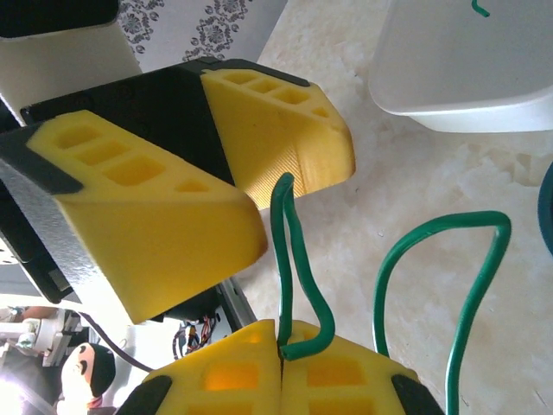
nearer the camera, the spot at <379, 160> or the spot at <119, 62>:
spot at <119, 62>
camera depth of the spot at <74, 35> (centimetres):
11.6
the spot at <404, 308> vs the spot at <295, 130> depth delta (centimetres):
16.2
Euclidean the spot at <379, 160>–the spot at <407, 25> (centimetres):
11.7
